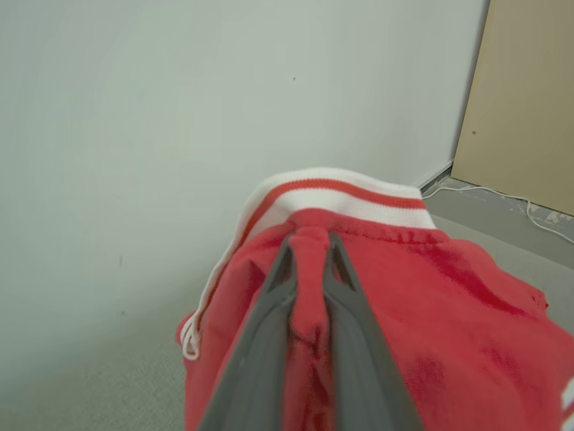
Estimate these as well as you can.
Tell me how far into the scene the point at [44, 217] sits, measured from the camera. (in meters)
0.399 m
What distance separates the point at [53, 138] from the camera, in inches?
15.0 in
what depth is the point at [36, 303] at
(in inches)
16.5 in
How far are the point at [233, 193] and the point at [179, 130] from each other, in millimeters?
149 mm
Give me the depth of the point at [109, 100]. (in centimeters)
40.9 cm
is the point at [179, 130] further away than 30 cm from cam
Yes
